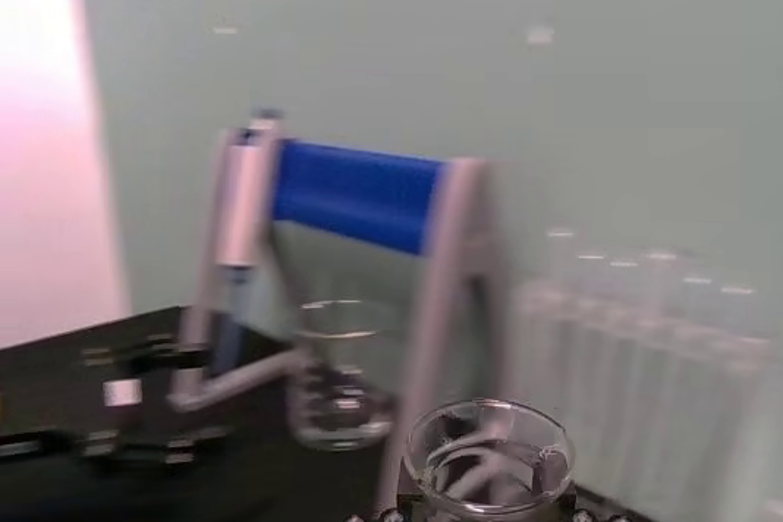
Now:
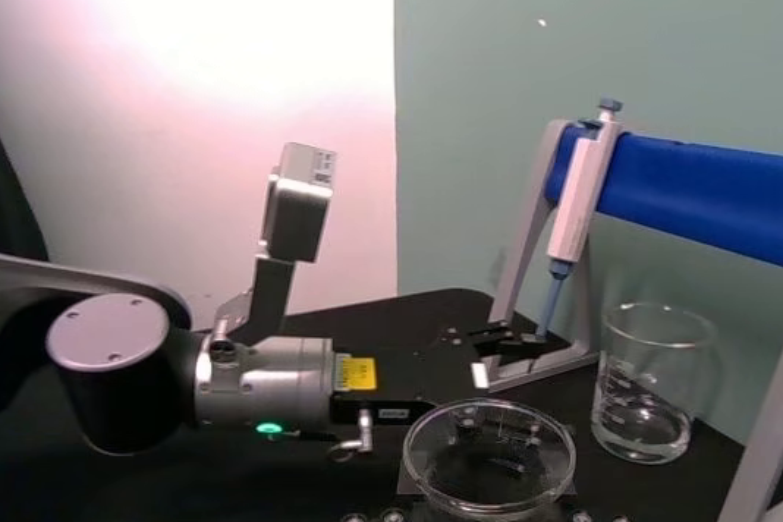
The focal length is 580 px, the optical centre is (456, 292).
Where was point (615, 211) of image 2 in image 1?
[286, 215]
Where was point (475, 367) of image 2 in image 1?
[117, 384]
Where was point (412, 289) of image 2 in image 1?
[136, 311]
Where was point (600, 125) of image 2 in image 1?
[259, 132]
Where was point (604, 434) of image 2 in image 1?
[304, 431]
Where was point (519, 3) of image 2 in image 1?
[199, 9]
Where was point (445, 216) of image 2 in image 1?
[161, 231]
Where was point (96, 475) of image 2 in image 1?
out of view
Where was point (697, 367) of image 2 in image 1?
[374, 353]
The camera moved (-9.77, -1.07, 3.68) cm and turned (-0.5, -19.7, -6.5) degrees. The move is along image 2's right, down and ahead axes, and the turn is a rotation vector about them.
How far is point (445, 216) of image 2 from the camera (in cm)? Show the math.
Match in image 1: (161, 231)
Lens distortion: small
Without the rotation = (161, 231) rotated by (0.5, 19.7, 6.5) degrees = (389, 213)
Parallax in x = 389 - 445 = -56 px
Pixels from centre = 389 - 456 = -67 px
Depth = (focal length × move right - pixels from centre × move ahead) / parallax = (580 × (-9.77) - (-67) × 3.68) / (-56) = (-5666.6 - (-246.56)) / (-56) = -5420.04 / (-56) = 96.8 cm
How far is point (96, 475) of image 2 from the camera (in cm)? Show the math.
Match in image 1: out of view, so can't triangulate
Depth by eye ≈ 45.7 cm
